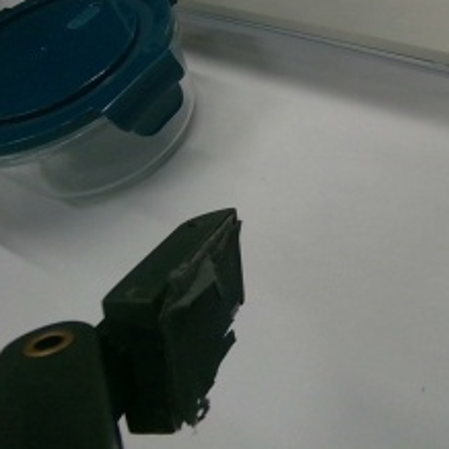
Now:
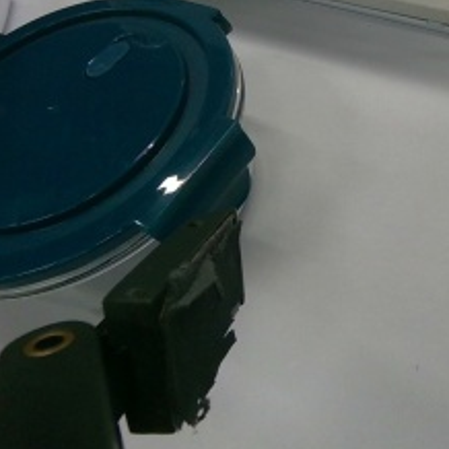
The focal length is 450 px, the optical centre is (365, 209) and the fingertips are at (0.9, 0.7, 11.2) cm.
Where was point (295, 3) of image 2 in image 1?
[309, 44]
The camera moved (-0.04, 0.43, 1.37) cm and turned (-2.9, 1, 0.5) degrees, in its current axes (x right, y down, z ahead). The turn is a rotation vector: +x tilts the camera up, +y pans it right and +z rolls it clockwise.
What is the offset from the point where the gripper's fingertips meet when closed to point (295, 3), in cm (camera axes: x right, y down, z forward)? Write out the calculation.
In image 1: (309, 44)
Lens distortion: small
Corrected for the turn = (309, 44) rotated by (2.9, -1, -0.5) degrees = (298, 18)
Shift in y = 18 - 3 = 15 px
Pixels from centre = 18 - 209 = -191 px
Depth = (focal length × move down - pixels from centre × move ahead) / shift = (450 × 0.43 - (-191) × 1.37) / 15 = (193.5 - (-261.67)) / 15 = 455.17 / 15 = 30.3 cm
Right of the camera ≈ -4.8 cm
Down from the camera ≈ -14.1 cm
From the fingertips = (right, down, depth) - fingertips = (-4.8, -14.1, 30.3) - (0.9, 0.7, 11.2) = (-5.7, -14.8, 19.1) cm
Between the fingers? no
